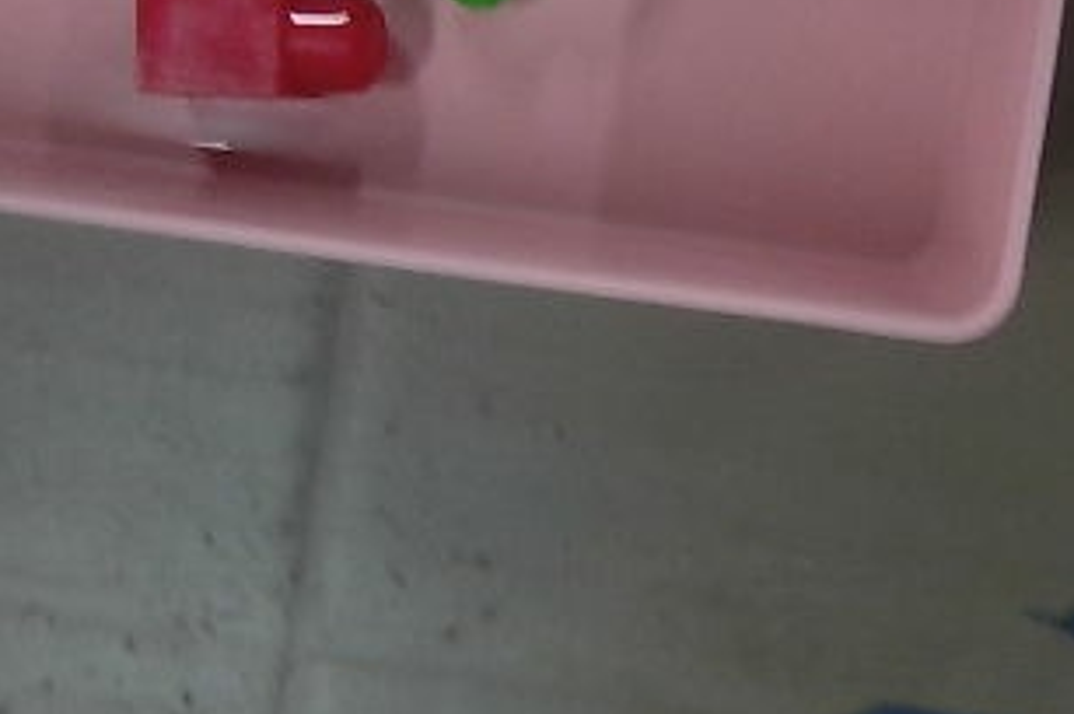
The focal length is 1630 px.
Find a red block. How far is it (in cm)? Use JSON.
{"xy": [222, 33], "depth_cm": 40.6}
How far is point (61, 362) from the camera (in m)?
0.45
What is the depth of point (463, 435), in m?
0.45
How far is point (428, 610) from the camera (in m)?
0.45
